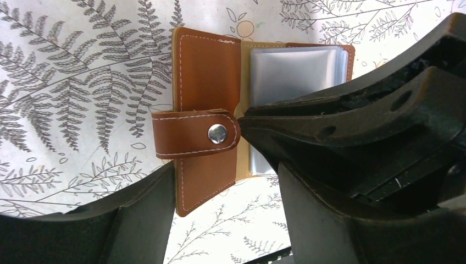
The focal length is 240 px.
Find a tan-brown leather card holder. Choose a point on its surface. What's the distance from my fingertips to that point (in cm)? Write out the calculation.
Where the fingertips would meet: at (230, 164), depth ≈ 14.9 cm
Tan-brown leather card holder: at (211, 56), depth ≈ 13.0 cm
Ahead = object depth - fingertip depth = 13.0 - 14.9 = -1.9 cm
Right of the fingertips ≈ -1.0 cm
Down from the fingertips ≈ -6.2 cm
Distance = √(ahead² + right² + down²) = √((-1.9)² + (-1.0)² + (-6.2)²) = 6.6 cm
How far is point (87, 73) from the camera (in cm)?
14.2
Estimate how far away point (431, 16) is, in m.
0.212
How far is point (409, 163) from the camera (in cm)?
7.3
